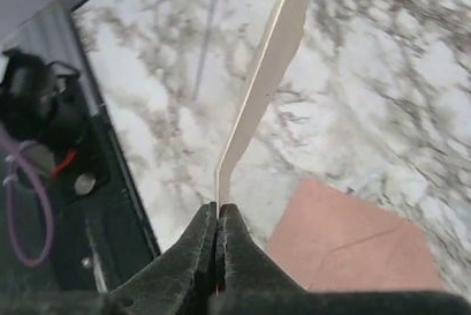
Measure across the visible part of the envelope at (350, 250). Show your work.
Real size ≈ 16.0 cm
Edges: (280, 221), (441, 288)
Apparent size = √((441 - 280)² + (288 - 221)²) = 174 px
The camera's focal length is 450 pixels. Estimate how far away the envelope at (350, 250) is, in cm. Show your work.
Depth = focal length · real size / apparent size = 450 · 16.0 / 174 = 41.4 cm
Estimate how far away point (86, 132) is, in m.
0.61
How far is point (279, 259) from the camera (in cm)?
45.0
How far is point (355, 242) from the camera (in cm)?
42.8
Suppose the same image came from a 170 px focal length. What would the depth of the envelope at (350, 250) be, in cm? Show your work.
Depth = focal length · real size / apparent size = 170 · 16.0 / 174 = 15.6 cm
